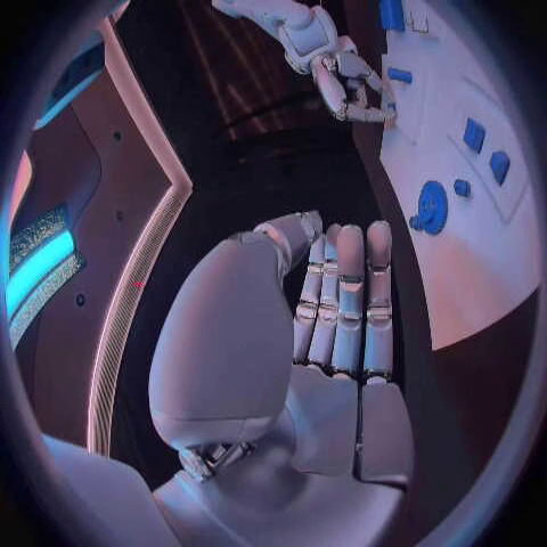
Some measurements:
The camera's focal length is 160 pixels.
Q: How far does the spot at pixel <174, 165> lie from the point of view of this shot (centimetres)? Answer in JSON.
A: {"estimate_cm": 117.6}
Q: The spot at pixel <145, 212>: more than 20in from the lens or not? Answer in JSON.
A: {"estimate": true}
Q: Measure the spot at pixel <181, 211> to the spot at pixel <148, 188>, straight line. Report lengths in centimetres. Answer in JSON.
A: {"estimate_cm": 37.8}
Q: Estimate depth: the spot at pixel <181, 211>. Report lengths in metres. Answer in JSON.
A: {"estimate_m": 1.309}
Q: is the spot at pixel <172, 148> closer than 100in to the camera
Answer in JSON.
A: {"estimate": true}
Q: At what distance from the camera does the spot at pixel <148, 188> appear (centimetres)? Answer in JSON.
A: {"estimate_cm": 102.6}
